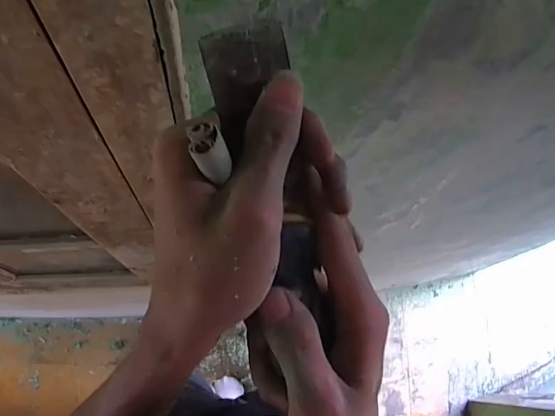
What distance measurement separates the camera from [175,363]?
0.189m

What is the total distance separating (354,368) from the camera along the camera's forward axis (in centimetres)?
19.8

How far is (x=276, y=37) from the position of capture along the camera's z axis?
0.178m

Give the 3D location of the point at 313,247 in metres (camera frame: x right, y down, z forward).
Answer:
(0.017, 0.018, 0.202)

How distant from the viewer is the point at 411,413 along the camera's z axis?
1662 mm

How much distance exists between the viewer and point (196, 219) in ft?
0.555

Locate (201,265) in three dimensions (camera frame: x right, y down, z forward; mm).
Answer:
(-30, 23, 170)

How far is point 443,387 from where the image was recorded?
1710mm

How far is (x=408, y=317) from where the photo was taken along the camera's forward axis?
5.905ft

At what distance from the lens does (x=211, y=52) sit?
174 millimetres

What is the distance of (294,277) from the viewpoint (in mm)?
202

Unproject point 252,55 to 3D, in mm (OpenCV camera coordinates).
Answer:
(-9, -65, 178)

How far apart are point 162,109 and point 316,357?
15.2cm

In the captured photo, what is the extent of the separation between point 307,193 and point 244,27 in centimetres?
7.8
